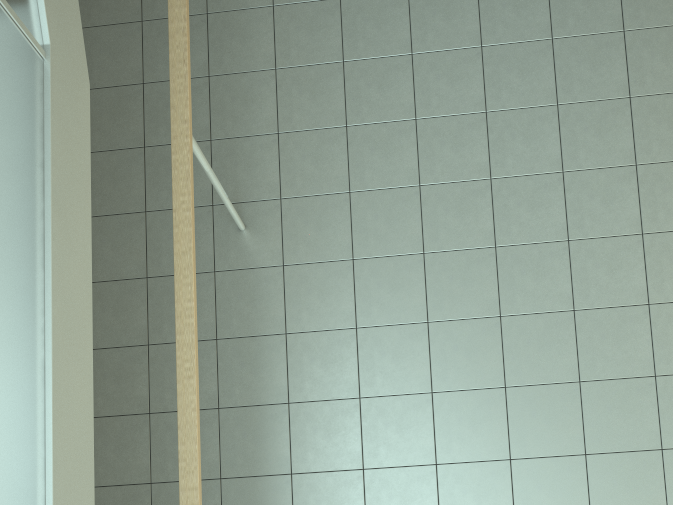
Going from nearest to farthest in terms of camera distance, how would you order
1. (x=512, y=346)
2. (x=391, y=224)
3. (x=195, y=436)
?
1. (x=195, y=436)
2. (x=512, y=346)
3. (x=391, y=224)

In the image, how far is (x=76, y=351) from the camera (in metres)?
2.40

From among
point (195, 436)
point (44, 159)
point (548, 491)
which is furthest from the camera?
point (548, 491)

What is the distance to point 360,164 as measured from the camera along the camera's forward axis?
4208 mm

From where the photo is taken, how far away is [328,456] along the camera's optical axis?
3.69m

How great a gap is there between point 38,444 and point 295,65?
2721mm

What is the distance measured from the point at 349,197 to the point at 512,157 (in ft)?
2.50

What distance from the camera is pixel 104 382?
398cm

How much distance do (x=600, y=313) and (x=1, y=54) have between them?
2.53 meters

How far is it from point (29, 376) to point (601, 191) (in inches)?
107

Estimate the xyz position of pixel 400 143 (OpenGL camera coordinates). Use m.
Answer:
(0.30, 0.48, -4.22)

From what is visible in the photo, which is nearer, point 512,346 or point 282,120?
point 512,346

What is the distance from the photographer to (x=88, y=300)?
8.35 ft

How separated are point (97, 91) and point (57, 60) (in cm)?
198

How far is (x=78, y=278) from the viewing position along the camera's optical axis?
8.22 ft

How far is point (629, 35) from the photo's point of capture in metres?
4.25

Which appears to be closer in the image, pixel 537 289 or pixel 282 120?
pixel 537 289

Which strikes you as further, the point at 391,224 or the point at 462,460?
the point at 391,224

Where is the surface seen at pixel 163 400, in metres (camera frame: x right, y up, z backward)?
(-0.79, -0.66, -3.90)

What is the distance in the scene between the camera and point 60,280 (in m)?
2.39

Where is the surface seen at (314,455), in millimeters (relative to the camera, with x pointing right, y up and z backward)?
(-104, -874, -3702)

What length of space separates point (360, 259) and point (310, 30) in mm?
1162

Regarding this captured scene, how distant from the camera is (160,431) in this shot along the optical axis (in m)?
3.85
